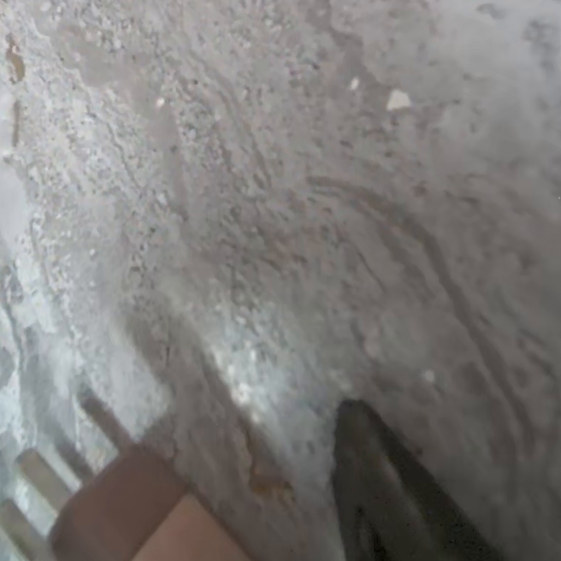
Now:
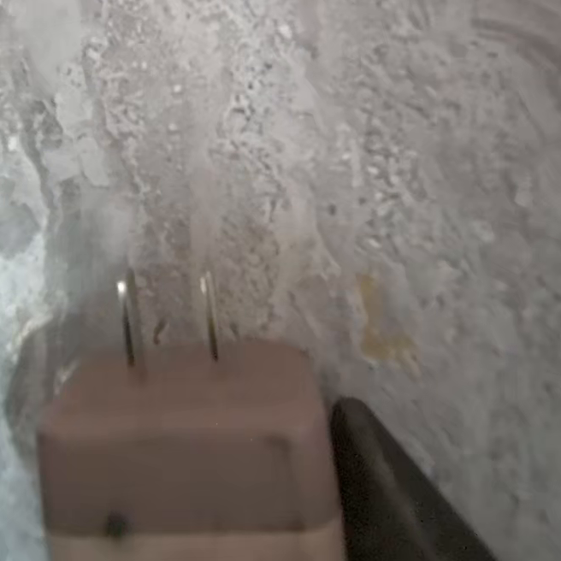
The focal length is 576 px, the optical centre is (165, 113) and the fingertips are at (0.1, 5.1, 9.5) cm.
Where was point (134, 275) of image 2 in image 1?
[78, 408]
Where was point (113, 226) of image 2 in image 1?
[60, 366]
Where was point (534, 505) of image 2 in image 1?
out of view
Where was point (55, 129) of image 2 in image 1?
[18, 287]
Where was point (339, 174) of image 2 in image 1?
[215, 324]
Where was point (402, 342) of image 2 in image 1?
[282, 484]
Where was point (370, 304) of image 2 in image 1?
[252, 445]
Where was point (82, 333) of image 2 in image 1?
[47, 454]
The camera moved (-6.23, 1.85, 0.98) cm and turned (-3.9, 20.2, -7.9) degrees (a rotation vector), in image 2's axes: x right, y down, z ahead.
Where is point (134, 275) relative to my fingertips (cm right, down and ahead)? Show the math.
Match in image 1: (78, 408)
Lens distortion: small
Without the rotation = (78, 408) rotated by (3.9, -20.2, 7.9) degrees = (-188, 366)
Shift in x = -188 − 134 = -322 px
Pixels from centre = -188 − 165 = -353 px
Depth = (focal length × move right − pixels from centre × move ahead) / shift = (576 × (-6.23) − (-353) × 0.98) / (-322) = (-3588.48 − (-345.94)) / (-322) = -3242.54 / (-322) = 10.1 cm
Right of the camera ≈ -0.5 cm
Down from the camera ≈ 2.6 cm
From the fingertips = (right, down, depth) − fingertips = (-0.5, 2.6, 10.1) − (0.1, 5.1, 9.5) = (-0.6, -2.5, 0.6) cm
If I closed now, would that point be between the fingertips? no
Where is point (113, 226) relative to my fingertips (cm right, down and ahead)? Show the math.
Match in image 1: (60, 366)
Lens distortion: small
Without the rotation = (60, 366) rotated by (3.9, -20.2, 7.9) degrees = (-205, 321)
Shift in x = -205 − 113 = -318 px
Pixels from centre = -205 − 165 = -370 px
Depth = (focal length × move right − pixels from centre × move ahead) / shift = (576 × (-6.23) − (-370) × 0.98) / (-318) = (-3588.48 − (-362.6)) / (-318) = -3225.88 / (-318) = 10.1 cm
Right of the camera = (x − centre x) × depth / focal length = (113 − 165) × 10.1 / 576 = -0.9 cm
Down from the camera = (y − centre y) × depth / focal length = (226 − 113) × 10.1 / 576 = 2.0 cm
From the fingertips = (right, down, depth) − fingertips = (-0.9, 2.0, 10.1) − (0.1, 5.1, 9.5) = (-1.0, -3.1, 0.6) cm
If I closed now, would that point be between the fingertips? no
